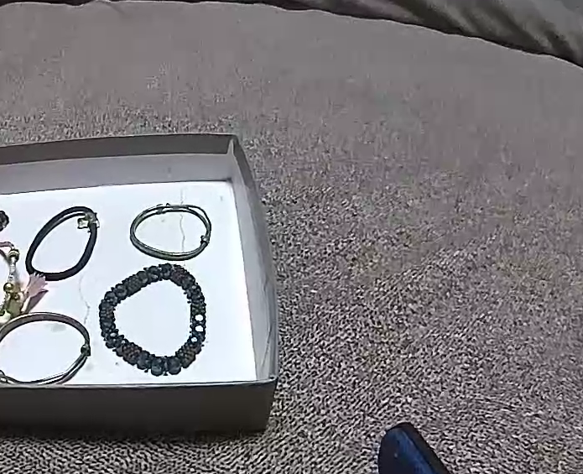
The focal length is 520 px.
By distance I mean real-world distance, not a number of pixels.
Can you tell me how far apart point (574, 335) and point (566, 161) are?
9.88 inches

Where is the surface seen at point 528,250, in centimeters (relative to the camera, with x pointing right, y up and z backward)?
(16.6, -0.5, -33.2)

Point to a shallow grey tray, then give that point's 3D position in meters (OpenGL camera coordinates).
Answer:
(39, 404), at (-0.094, -0.064, -0.172)

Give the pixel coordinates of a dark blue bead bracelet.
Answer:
(153, 318)

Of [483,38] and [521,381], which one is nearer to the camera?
[521,381]

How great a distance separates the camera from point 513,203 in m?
0.378

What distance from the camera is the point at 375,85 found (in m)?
0.520

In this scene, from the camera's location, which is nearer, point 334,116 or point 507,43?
point 334,116

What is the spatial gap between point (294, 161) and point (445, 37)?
0.475 metres

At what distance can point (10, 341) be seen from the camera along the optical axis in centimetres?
22.1

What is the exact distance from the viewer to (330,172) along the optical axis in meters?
0.373

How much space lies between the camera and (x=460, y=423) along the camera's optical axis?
0.718 feet

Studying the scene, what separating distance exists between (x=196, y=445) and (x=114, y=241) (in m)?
0.141

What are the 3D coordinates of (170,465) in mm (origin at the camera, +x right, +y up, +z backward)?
(-45, -90, -185)

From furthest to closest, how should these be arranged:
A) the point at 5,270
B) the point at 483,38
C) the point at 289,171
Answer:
the point at 483,38 > the point at 289,171 > the point at 5,270

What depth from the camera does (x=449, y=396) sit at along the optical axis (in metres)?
0.230

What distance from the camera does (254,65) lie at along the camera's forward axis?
52.5cm

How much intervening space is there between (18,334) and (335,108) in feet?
1.110

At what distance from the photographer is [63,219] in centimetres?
29.6
